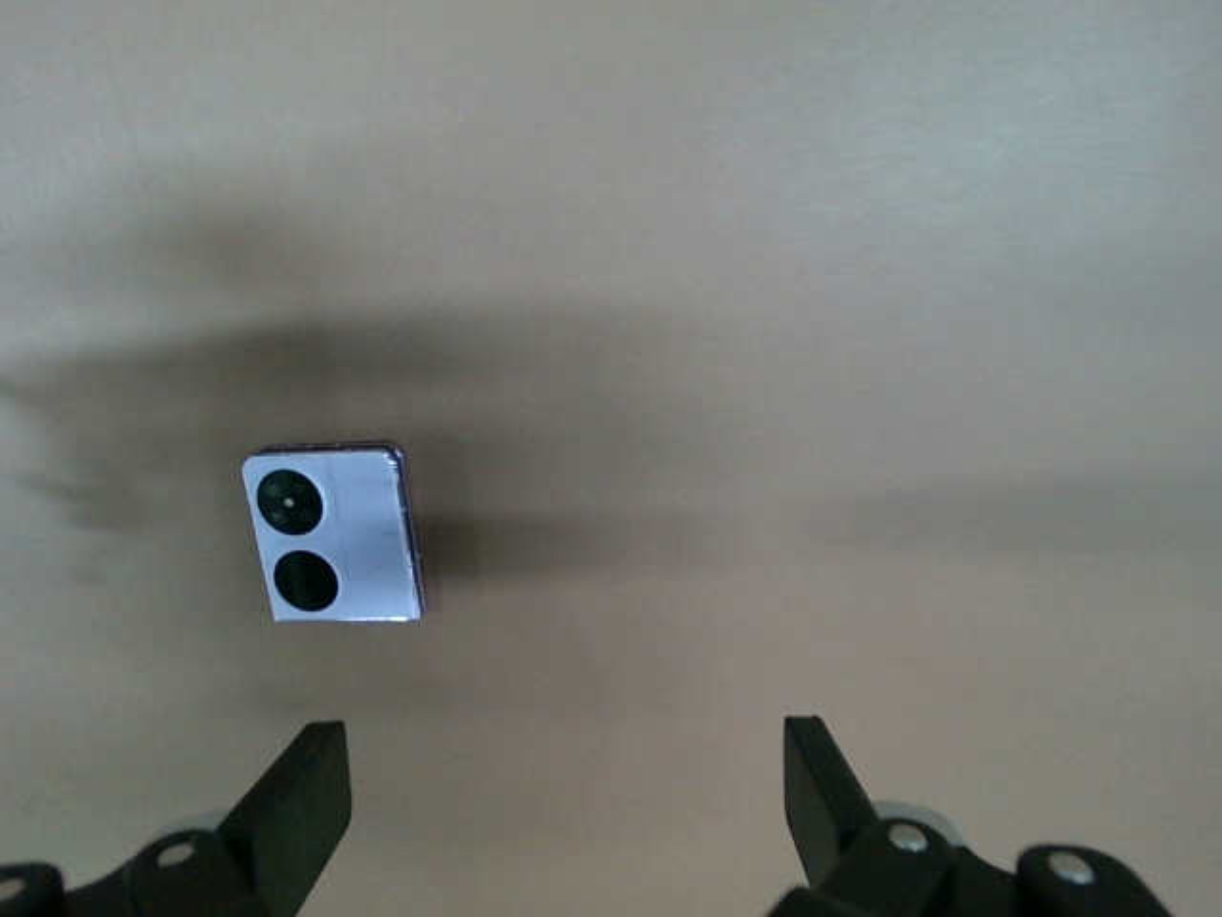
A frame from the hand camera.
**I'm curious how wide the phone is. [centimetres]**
Close to 7.4 cm.

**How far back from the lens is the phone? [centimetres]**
The phone sits about 33.2 cm away.

